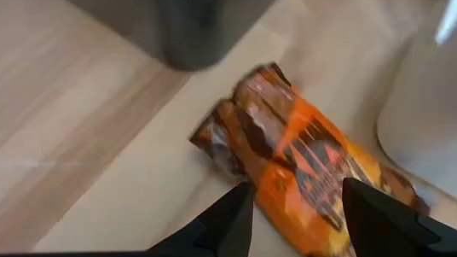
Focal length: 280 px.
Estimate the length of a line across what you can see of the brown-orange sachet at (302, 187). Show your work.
Real size ≈ 6.0 cm
Endpoints: (270, 221), (349, 139)
Size in pixels = sqrt((349 - 270)^2 + (221 - 139)^2) = 114 px
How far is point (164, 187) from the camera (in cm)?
13.8
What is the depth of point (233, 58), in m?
0.17
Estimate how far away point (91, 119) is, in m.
0.14
